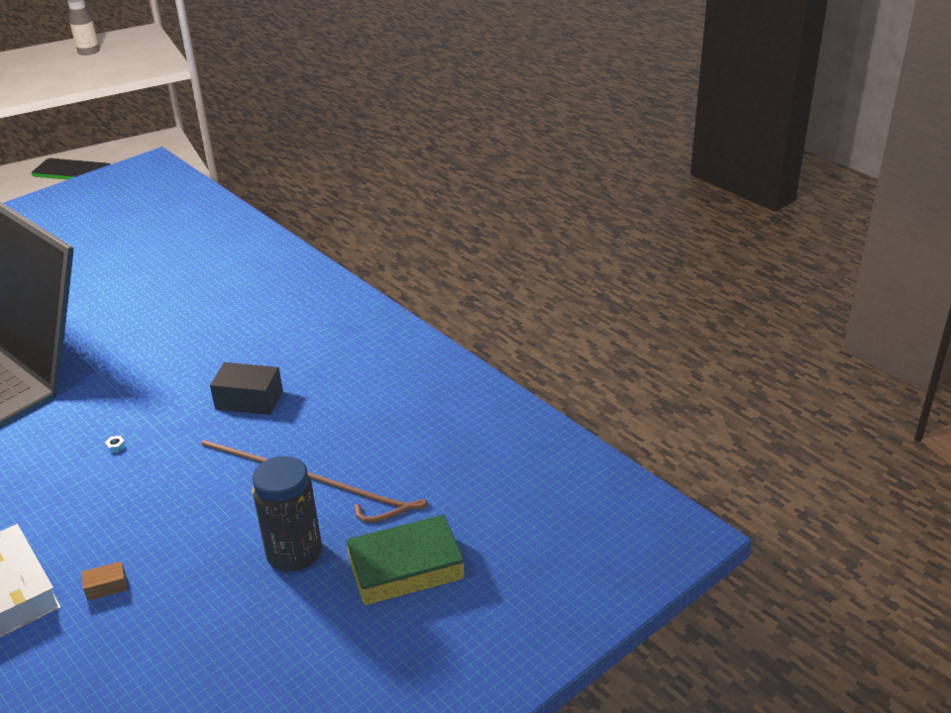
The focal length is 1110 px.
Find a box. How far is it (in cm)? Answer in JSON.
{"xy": [247, 388], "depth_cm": 139.3}
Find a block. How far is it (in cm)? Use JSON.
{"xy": [104, 580], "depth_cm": 117.3}
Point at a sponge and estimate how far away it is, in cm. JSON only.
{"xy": [405, 559], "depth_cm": 116.8}
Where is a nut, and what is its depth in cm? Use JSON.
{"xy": [115, 444], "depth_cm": 137.7}
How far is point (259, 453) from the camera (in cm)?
135.6
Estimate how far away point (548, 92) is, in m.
3.70
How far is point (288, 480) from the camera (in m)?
1.14
